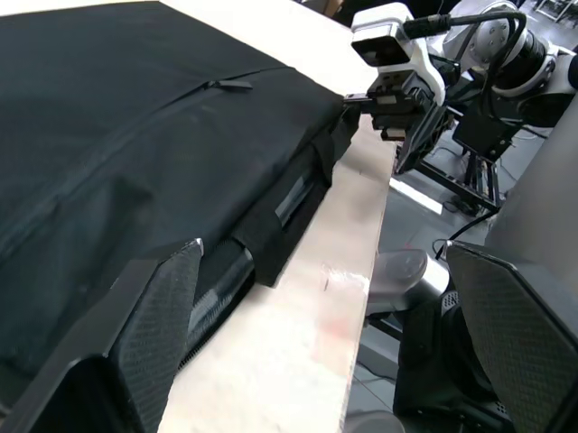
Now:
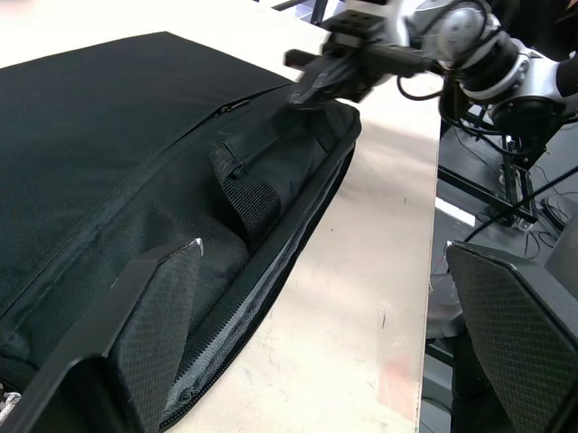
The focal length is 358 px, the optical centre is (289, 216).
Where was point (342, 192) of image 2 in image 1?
hidden
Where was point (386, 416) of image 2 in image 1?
[321, 369]
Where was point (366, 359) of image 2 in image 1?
[307, 321]
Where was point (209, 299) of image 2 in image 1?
hidden
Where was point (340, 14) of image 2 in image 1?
out of view
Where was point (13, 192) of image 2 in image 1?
out of view
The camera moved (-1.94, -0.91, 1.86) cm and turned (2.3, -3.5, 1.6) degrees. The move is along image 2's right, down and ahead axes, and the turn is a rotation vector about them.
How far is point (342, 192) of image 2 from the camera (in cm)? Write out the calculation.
Match in image 1: hidden, so can't triangulate
Depth: about 35.7 cm
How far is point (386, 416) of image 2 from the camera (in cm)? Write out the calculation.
Match in image 1: (321, 369)
Lens distortion: small
Corrected for the turn = (321, 369) rotated by (-2.3, 3.5, -1.6) degrees = (349, 386)
Parallax in x = 349 - 386 = -37 px
Pixels from centre = 349 - 289 = 60 px
Depth = (focal length * move right - pixels from centre * move ahead) / parallax = (358 * (-1.94) - 60 * 1.86) / (-37) = (-694.52 - 111.6) / (-37) = -806.12 / (-37) = 21.8 cm
